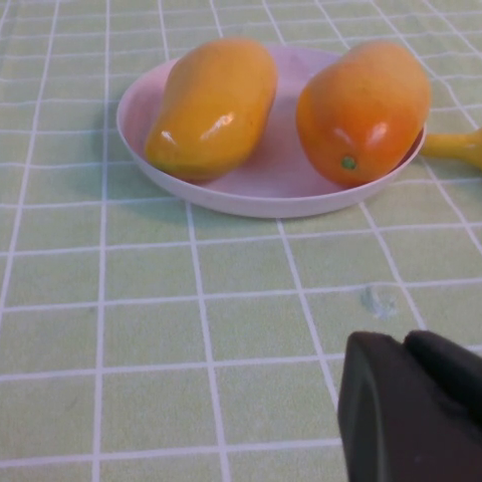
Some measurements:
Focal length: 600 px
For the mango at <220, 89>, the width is six centimetres.
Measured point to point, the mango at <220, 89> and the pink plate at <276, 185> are six centimetres apart.
